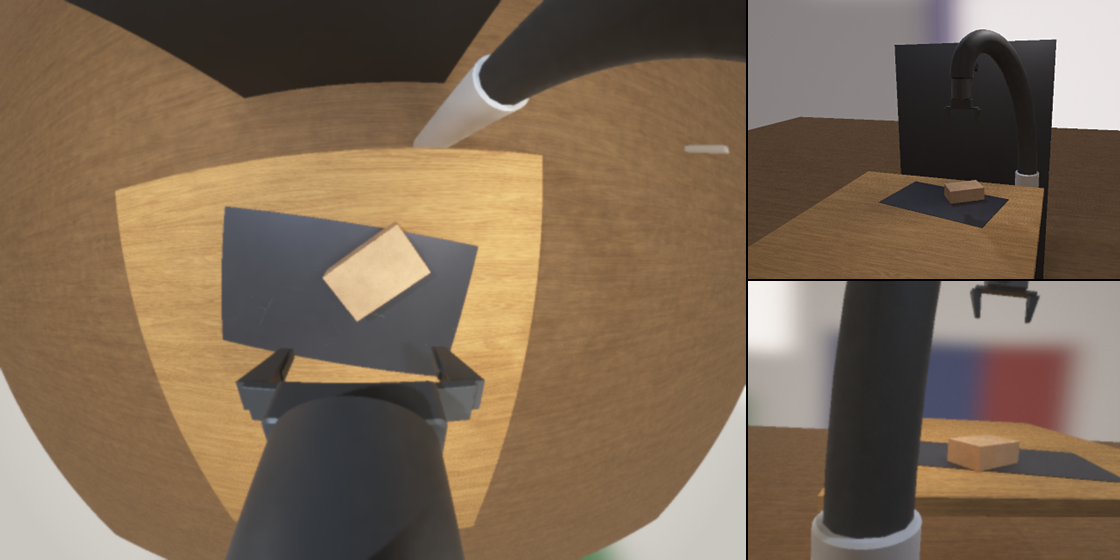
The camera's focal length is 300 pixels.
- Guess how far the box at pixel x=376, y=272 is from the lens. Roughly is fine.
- 388 millimeters.
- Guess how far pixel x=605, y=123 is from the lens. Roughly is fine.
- 926 millimeters.
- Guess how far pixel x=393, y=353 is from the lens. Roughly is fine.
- 471 millimeters.
